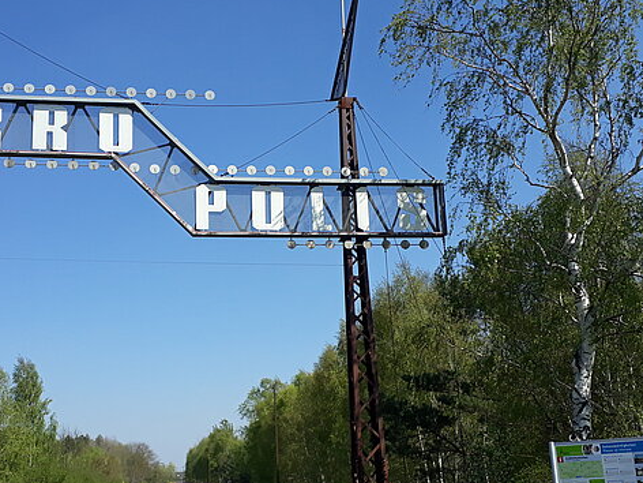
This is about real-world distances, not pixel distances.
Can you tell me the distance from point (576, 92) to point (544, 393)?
878 cm

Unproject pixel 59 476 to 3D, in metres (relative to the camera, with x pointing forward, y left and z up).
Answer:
(30.73, 10.37, -9.31)

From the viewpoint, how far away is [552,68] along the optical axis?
65.8 ft

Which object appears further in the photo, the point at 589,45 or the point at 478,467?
the point at 478,467

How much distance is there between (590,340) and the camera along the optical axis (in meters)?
19.2

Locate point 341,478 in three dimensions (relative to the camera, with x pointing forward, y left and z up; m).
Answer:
(53.86, -1.32, -15.93)

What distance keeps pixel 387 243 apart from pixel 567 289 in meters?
4.42

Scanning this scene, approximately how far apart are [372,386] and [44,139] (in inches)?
384

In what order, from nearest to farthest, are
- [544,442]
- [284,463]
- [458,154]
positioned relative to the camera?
[458,154], [544,442], [284,463]

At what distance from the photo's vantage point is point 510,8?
796 inches

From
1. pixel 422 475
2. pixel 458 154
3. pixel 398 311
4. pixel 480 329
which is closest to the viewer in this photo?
pixel 458 154

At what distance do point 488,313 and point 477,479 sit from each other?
13.9 metres

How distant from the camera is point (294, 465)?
242 feet

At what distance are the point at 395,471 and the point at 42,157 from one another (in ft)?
106

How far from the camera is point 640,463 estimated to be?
17558 millimetres

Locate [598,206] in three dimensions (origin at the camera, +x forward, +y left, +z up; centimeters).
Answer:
(2003, -659, 80)

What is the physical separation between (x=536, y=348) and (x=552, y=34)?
748 cm

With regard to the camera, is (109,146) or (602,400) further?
(602,400)

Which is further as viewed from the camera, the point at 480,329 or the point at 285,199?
the point at 480,329

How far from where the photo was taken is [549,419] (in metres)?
25.2

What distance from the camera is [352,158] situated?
2107cm

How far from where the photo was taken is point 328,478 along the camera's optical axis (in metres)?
62.9

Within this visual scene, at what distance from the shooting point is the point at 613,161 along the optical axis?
782 inches
